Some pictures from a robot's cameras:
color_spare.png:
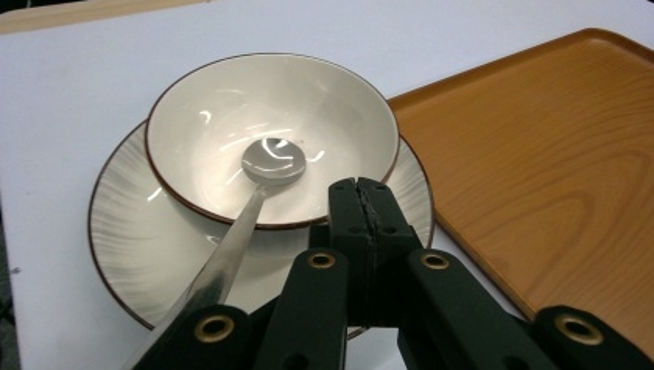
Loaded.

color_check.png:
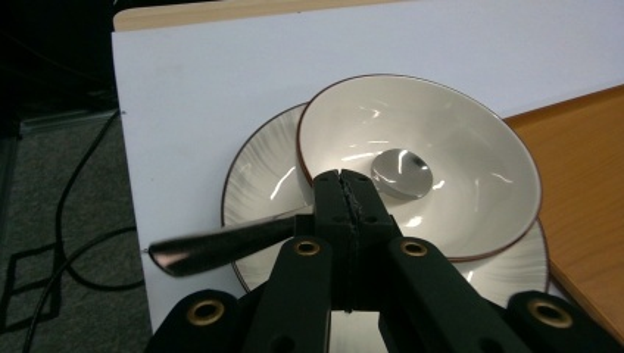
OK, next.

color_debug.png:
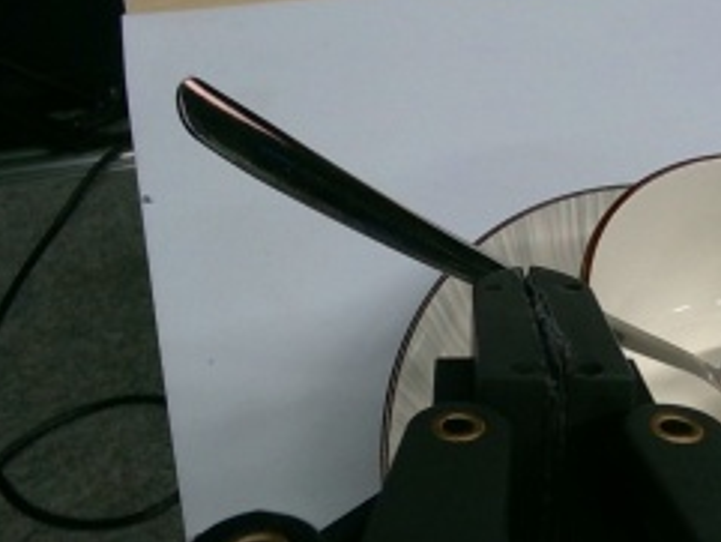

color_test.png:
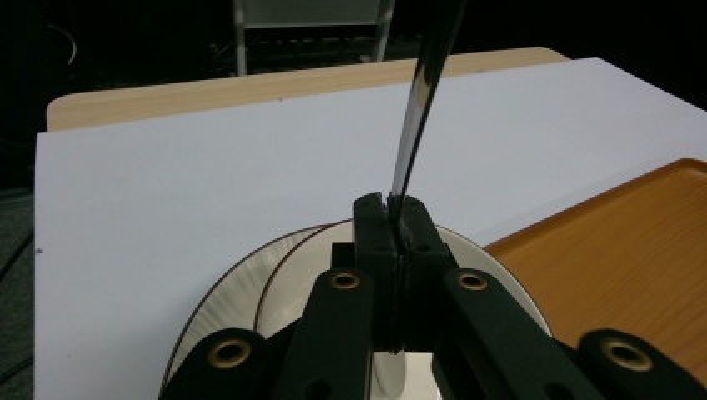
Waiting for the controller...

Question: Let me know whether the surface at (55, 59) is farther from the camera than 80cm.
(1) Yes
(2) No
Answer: 1

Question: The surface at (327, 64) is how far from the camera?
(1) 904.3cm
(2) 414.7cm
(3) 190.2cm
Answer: 3

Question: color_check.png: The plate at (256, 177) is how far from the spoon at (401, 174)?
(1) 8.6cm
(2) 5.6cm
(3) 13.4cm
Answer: 1

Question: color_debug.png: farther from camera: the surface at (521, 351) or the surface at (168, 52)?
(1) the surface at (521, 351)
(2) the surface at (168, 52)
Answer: 2

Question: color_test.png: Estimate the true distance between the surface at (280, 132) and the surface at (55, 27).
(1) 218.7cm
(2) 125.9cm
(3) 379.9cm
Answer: 2

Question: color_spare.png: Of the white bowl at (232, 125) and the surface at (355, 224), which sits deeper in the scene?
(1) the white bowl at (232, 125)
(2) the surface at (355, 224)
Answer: 1

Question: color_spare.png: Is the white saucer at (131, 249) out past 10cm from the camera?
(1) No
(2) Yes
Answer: 2

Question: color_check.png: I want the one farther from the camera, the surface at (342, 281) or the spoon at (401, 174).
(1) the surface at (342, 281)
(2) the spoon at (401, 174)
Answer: 2

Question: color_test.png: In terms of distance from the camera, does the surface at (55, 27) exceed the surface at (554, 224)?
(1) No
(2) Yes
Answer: 2

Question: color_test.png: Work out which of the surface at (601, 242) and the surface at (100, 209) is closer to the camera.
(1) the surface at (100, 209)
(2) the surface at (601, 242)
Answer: 1

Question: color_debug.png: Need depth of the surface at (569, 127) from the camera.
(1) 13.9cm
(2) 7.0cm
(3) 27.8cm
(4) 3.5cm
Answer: 3

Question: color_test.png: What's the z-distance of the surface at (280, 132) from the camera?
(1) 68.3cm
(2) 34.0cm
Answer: 2

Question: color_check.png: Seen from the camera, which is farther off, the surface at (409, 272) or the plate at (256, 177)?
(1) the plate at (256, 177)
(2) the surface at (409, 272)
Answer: 1

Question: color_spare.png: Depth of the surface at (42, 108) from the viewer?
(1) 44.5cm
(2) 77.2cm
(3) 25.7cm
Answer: 3

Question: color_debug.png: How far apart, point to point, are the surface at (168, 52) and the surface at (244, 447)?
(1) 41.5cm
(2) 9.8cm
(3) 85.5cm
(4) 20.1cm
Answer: 4

